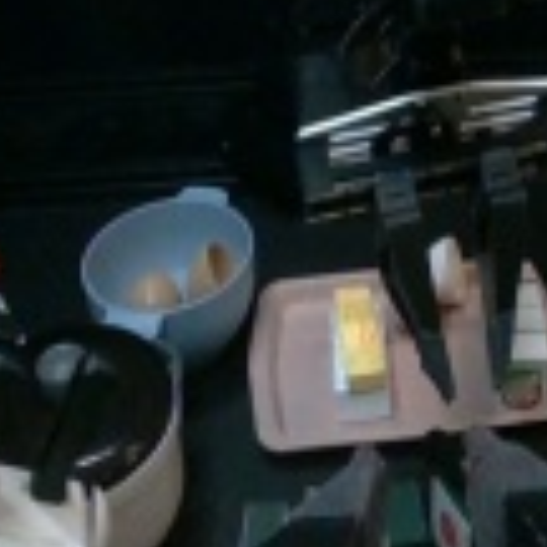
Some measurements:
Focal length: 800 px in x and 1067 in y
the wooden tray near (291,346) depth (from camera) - 0.552 metres.
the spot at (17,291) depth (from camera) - 0.636 metres.
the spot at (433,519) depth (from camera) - 0.419 metres.
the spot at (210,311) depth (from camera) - 0.514 metres.
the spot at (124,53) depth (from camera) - 0.874 metres.
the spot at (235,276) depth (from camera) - 0.526 metres.
